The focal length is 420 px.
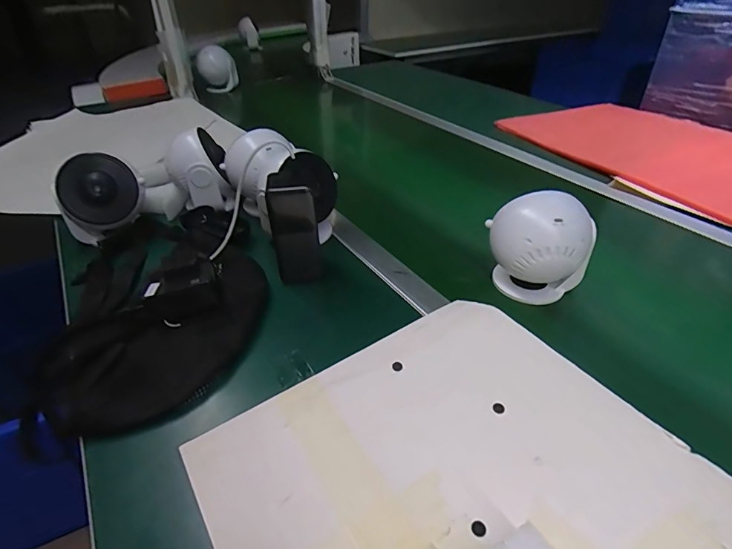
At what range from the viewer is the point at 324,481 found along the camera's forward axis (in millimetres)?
336

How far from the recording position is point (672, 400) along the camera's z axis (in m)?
1.036

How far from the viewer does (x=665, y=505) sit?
0.315 m

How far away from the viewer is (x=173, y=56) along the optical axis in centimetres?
110.5

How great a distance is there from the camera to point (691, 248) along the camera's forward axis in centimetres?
103.7

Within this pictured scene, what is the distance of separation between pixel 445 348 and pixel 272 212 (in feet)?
0.799

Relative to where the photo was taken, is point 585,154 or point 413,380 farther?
point 585,154

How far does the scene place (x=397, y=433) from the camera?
37.0 centimetres

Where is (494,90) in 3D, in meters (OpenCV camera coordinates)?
(0.399, -0.572, 1.321)

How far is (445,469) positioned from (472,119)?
123.1 cm

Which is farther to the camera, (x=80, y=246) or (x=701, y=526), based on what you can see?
(x=80, y=246)

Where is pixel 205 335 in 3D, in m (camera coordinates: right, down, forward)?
(-0.174, 0.066, 0.460)

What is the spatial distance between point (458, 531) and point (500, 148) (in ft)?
2.368

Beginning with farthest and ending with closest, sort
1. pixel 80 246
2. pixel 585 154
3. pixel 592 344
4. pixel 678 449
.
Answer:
pixel 592 344
pixel 585 154
pixel 80 246
pixel 678 449

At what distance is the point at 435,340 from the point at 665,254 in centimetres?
92.8

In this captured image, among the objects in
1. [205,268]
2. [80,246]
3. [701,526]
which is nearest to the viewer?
[701,526]

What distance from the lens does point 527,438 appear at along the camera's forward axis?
36.3 centimetres

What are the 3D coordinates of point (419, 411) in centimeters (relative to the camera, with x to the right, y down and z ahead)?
(4.9, 12.5, 38.8)

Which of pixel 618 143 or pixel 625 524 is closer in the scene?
pixel 625 524

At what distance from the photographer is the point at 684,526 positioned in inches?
11.97

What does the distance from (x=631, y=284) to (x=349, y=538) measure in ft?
3.596

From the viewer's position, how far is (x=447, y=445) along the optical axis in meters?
0.362

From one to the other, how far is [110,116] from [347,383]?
111.8 cm
